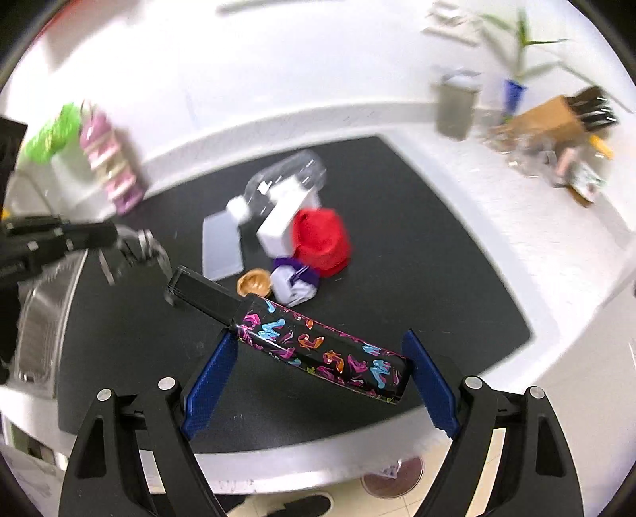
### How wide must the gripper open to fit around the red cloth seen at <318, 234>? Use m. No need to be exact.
around 0.05m

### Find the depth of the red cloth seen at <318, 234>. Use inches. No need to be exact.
around 9in

